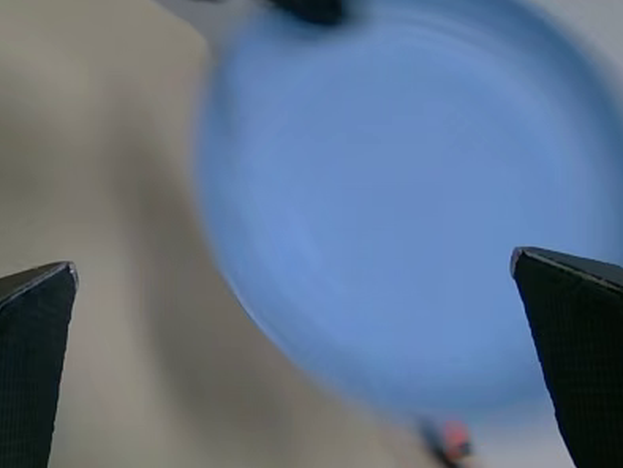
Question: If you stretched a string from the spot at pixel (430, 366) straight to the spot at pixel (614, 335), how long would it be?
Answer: Somewhere around 17.1cm.

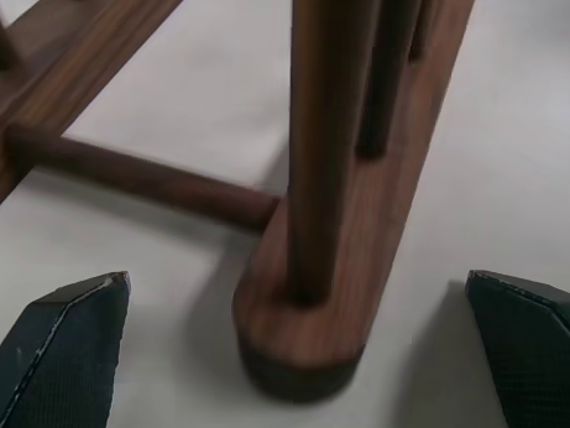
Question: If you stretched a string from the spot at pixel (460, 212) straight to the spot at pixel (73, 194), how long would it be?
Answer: Somewhere around 10.3cm.

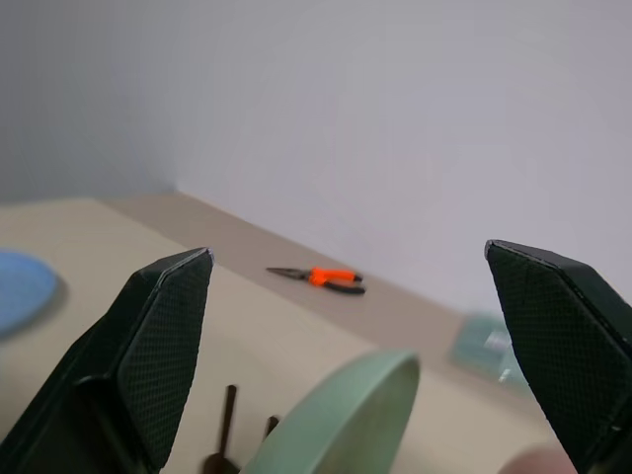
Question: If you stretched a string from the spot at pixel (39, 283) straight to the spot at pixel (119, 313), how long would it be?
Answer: Somewhere around 49.4cm.

